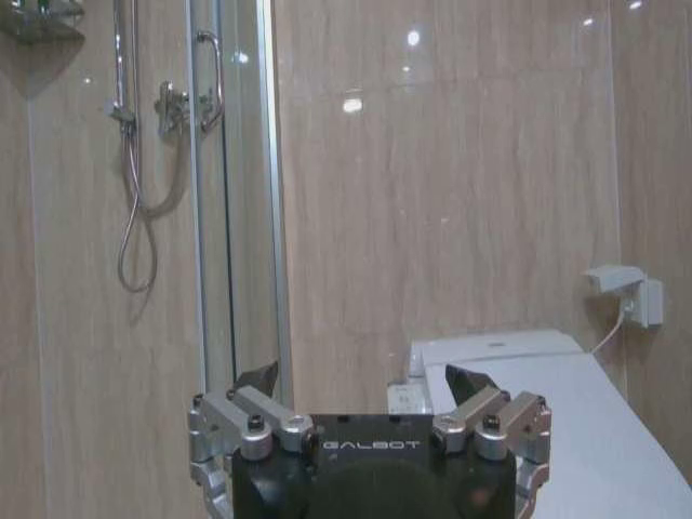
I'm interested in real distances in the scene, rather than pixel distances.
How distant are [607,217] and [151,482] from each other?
1.492 metres

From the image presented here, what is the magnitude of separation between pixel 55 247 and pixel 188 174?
452 mm

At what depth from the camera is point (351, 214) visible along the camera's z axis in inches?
42.74

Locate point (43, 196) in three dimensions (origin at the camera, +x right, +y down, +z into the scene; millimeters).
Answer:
(-944, -169, 1077)

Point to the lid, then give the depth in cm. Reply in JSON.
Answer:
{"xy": [611, 431], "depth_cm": 58.4}

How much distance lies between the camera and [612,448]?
0.558 meters

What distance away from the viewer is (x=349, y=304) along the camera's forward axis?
107.5cm

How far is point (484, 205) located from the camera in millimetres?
1052

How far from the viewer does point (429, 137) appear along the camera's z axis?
107.7cm

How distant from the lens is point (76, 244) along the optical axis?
1.070 meters

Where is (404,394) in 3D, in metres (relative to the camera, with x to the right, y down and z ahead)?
(0.132, 0.221, 0.814)

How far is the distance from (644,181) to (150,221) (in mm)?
1401

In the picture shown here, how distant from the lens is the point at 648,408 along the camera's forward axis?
93.8cm

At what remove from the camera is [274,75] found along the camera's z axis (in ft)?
3.375

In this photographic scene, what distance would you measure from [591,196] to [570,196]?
6.3cm
